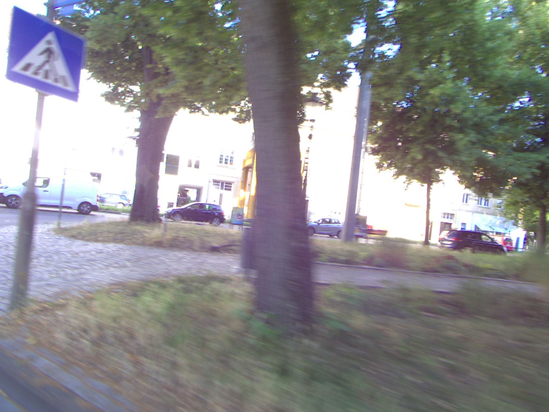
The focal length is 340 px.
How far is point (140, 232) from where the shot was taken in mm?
9096

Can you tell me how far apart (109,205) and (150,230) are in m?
24.8

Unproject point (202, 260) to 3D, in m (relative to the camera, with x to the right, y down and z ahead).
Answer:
(-1.45, 1.06, 6.83)

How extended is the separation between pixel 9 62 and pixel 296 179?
307cm

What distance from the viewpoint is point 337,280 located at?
18.5 feet

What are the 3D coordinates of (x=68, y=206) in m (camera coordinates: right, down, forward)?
(-11.38, 0.04, 18.64)

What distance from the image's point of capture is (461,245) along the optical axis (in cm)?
2129

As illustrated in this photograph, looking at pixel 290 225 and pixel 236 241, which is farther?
pixel 236 241

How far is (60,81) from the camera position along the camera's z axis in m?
3.78

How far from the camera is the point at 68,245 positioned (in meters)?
7.27

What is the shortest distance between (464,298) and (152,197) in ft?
30.5

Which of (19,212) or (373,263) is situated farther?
(19,212)

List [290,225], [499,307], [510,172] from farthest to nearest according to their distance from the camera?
[510,172], [499,307], [290,225]

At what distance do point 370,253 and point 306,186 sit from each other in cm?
657

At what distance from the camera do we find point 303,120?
309 cm

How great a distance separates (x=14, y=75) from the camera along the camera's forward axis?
342 cm

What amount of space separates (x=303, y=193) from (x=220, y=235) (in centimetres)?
726

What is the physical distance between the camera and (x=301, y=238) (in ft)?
9.74

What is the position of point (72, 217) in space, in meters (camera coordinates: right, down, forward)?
(-9.93, 0.56, 16.57)

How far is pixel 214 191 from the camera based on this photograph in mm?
38669

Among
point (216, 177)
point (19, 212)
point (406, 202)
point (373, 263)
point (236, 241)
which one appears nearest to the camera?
point (373, 263)

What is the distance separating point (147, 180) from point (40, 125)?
29197mm
